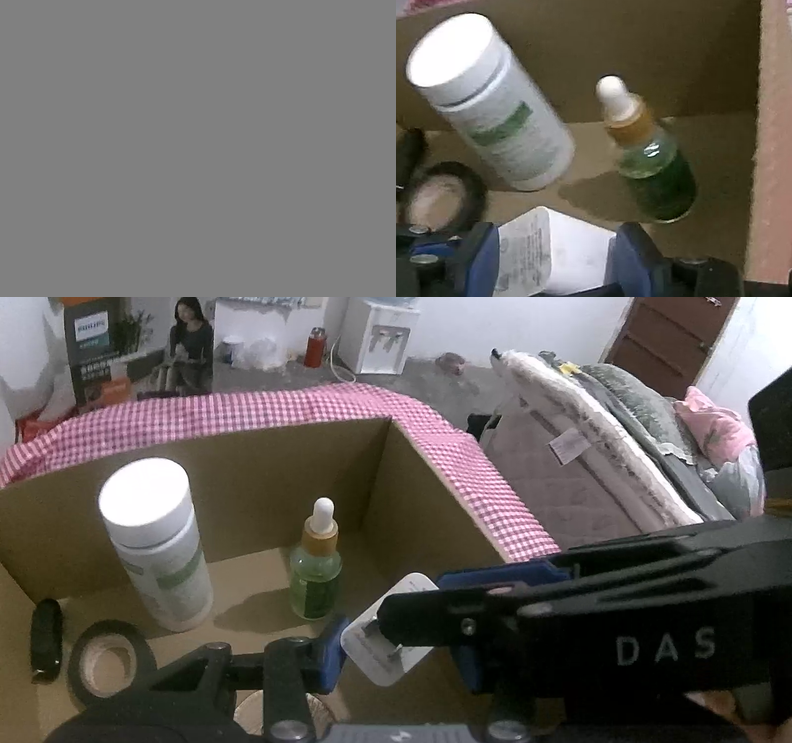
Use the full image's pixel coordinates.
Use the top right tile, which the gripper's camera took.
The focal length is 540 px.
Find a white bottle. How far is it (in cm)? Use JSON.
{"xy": [491, 116], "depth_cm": 28.9}
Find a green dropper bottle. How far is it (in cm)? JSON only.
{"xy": [651, 159], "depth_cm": 25.0}
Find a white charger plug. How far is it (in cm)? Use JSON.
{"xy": [557, 257], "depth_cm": 16.2}
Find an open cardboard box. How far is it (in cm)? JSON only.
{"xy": [774, 100], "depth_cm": 18.1}
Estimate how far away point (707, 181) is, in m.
0.288
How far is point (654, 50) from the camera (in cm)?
28.4
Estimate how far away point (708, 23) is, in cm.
25.7
